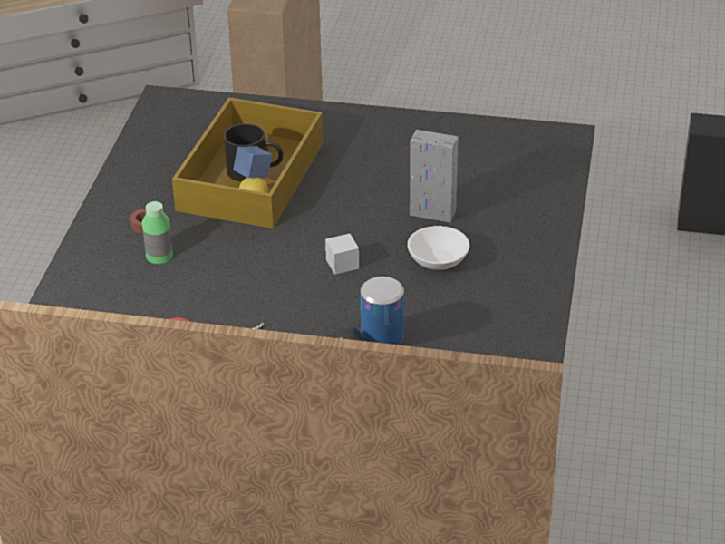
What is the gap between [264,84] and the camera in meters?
4.43

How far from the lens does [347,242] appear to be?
3.04m

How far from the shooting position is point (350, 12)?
18.184 ft

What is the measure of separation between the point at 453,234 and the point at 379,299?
0.33 meters

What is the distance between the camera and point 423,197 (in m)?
3.15

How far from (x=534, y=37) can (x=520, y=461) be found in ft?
9.71

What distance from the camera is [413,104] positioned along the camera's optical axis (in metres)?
5.09

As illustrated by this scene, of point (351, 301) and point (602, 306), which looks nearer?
point (351, 301)

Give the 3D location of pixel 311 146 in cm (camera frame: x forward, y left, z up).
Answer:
(330.5, 10.2, 25.0)

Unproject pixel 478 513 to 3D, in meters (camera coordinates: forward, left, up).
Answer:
(2.744, -0.191, -0.399)

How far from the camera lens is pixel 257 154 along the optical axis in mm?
3165

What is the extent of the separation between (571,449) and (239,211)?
1169mm

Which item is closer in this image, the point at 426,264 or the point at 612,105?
the point at 426,264

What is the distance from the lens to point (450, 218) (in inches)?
124.41

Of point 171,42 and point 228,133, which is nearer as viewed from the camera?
point 228,133

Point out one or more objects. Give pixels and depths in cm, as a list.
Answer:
- can [382,311]: 281.8 cm
- bowl [438,247]: 309.5 cm

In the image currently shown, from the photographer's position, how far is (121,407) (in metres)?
2.74

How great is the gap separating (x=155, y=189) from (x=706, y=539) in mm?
1451
